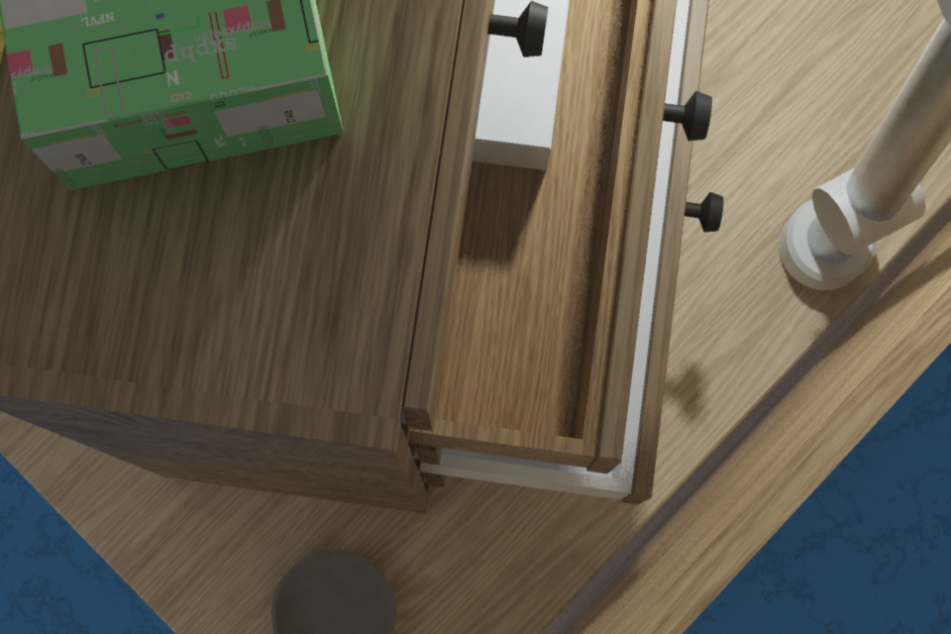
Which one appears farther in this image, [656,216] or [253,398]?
[656,216]

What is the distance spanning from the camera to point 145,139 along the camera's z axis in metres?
0.604

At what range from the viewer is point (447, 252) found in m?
0.658

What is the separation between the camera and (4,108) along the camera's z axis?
2.143ft

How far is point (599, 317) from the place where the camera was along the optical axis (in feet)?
2.494

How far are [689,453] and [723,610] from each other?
0.839 meters

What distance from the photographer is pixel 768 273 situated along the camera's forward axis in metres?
1.126

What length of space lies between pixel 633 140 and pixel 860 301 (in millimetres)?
583

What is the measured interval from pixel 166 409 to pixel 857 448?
4.736ft

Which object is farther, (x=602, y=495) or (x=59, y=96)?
(x=602, y=495)

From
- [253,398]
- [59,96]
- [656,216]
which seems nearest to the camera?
[59,96]

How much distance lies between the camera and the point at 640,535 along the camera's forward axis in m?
1.261

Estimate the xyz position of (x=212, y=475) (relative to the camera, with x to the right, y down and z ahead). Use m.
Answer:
(-0.177, 0.106, 0.984)

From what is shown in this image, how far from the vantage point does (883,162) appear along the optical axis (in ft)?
2.935

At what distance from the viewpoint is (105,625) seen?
1.869m

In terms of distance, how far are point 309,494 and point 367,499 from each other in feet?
0.196

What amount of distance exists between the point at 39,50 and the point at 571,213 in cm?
34.3

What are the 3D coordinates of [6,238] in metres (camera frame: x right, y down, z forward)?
(-0.206, -0.035, 0.642)

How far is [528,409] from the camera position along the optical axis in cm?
81.1

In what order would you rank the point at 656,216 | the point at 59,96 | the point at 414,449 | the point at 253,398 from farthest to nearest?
the point at 656,216 → the point at 414,449 → the point at 253,398 → the point at 59,96

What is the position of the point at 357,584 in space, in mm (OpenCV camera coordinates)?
(-87, 197, 1076)

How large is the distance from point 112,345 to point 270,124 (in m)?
0.118
